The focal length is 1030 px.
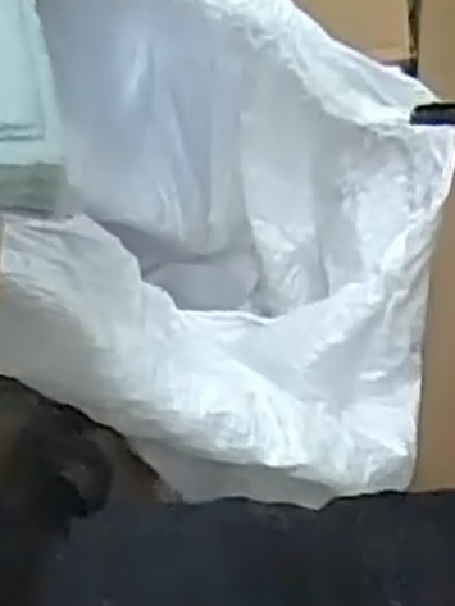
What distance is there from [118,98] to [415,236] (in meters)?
0.25

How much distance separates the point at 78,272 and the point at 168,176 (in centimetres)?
22.6

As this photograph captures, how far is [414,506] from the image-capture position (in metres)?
0.52

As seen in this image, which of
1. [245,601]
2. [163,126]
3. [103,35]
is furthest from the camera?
[163,126]

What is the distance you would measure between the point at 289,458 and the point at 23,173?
1.302 feet

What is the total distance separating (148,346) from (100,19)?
234 millimetres

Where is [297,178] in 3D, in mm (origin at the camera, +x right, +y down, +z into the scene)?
(58, -104, 893)

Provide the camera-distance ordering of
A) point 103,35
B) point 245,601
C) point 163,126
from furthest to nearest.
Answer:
point 163,126, point 103,35, point 245,601

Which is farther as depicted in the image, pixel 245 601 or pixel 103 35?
pixel 103 35

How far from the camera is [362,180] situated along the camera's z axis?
0.86 metres

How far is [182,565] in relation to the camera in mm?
472

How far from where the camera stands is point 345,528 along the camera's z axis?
19.72 inches

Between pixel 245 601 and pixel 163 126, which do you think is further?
pixel 163 126

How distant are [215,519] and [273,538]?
3.2 cm

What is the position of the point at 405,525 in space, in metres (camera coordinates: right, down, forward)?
(0.085, 0.107, 0.499)

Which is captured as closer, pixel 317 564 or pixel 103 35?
pixel 317 564

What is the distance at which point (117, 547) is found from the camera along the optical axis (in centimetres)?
48.1

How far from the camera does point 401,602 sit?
18.16 inches

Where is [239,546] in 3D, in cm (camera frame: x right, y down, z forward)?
(0.6, 11.6, 48.5)

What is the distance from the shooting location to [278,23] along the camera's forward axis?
73.5 cm

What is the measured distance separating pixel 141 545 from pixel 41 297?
201 mm

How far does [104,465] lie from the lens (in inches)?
40.60

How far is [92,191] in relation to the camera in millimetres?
729
